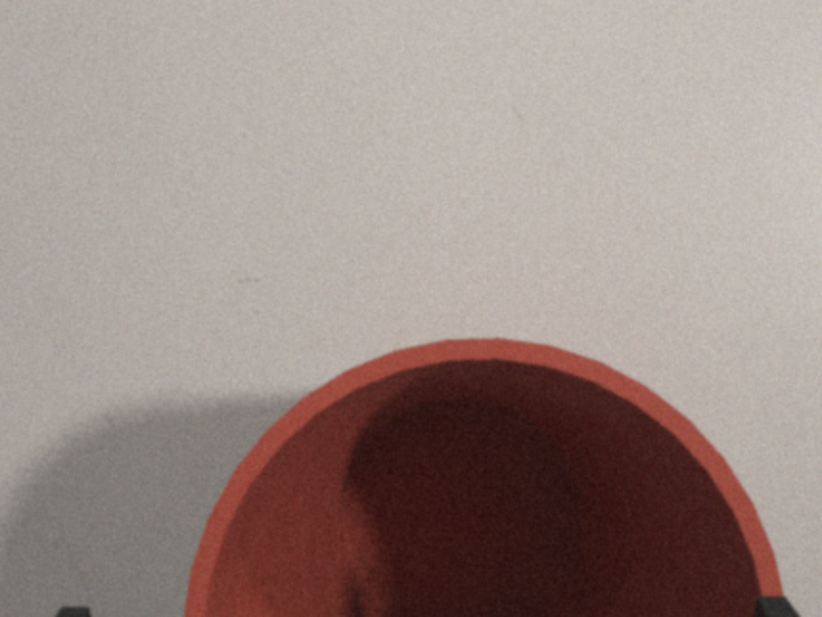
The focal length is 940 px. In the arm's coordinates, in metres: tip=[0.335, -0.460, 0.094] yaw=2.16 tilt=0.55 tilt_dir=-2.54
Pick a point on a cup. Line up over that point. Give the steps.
Cup: pixel (481, 552)
Where the gripper would land: (423, 492)
Offset right in the picture ≈ 0.014 m
Offset up in the picture ≈ -0.014 m
Picture right, in the arm's axes = (cos(yaw), sin(yaw)) = (cos(2.16), sin(2.16)) = (-0.556, 0.831)
Picture up, in the arm's axes = (-sin(yaw), cos(yaw)) = (-0.831, -0.556)
Move = offset right × picture right + offset up × picture up = 0.014 × (-0.556, 0.831) + (-0.014) × (-0.831, -0.556) = (0.004, 0.019) m
Target = tip + move = (0.335, -0.460) + (0.004, 0.019) = (0.339, -0.441) m
Distance to move = √(0.004² + 0.019²) = 0.019 m
Lined up before the move (within 0.02 m)? 0.019 < 0.02, so yes
